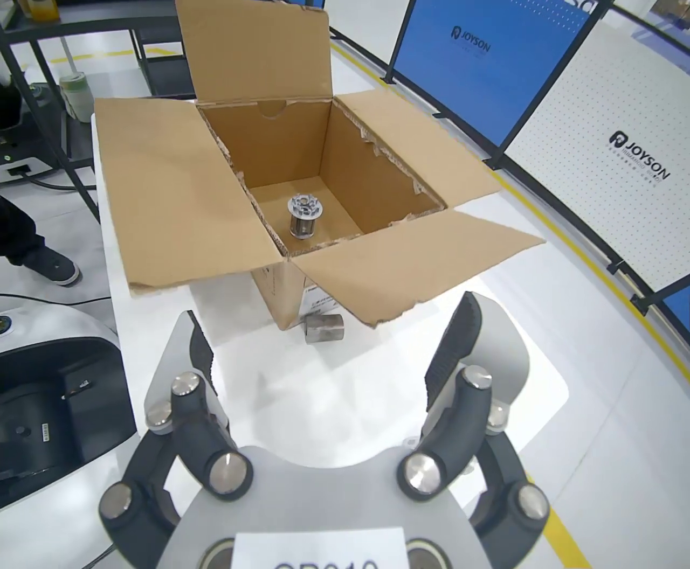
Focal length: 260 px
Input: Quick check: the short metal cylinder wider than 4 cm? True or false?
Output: true
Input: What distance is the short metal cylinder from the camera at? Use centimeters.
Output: 35.4 cm
